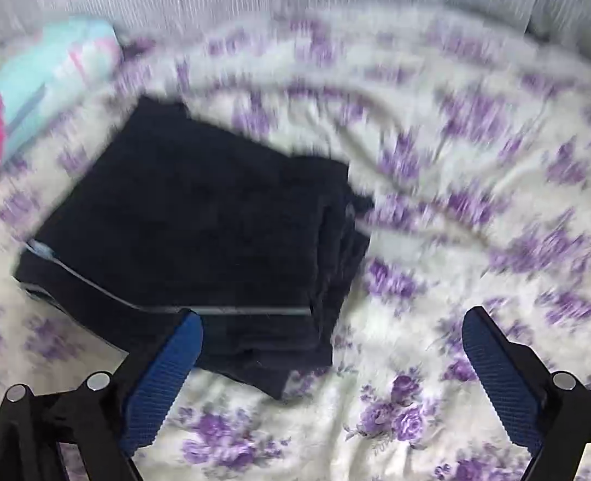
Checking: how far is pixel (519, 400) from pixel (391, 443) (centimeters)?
The estimated distance from pixel (391, 443) to pixel (519, 400) is 13.3 cm.

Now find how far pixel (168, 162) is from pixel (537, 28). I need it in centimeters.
Straight-line distance, pixel (537, 28) to pixel (168, 162): 39.0 cm.

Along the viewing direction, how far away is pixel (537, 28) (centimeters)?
The estimated depth of pixel (537, 28) from the camera is 22.8 cm.

